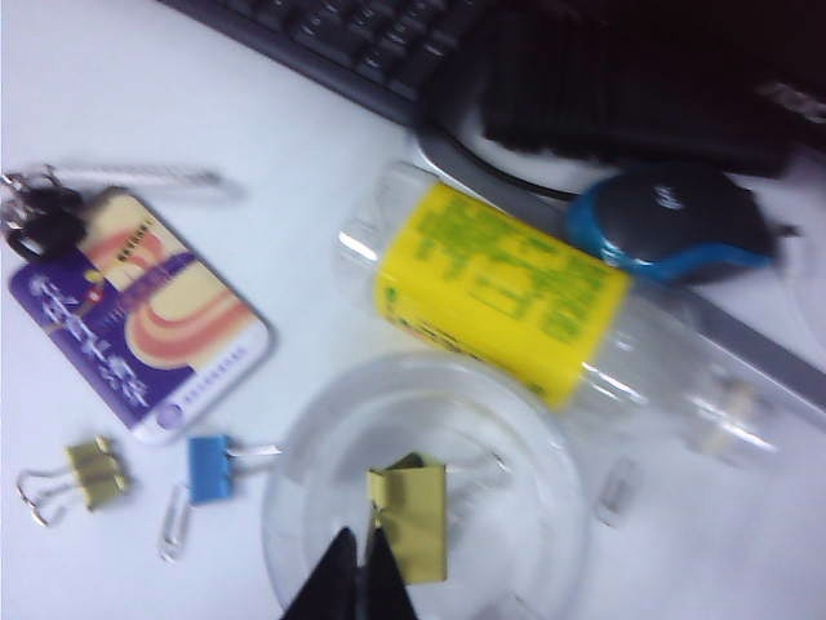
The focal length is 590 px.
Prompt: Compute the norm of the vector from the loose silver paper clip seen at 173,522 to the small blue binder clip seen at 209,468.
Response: approximately 2.6 centimetres

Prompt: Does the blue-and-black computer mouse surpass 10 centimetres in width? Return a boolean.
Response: false

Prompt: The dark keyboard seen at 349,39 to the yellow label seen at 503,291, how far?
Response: approximately 16.7 centimetres

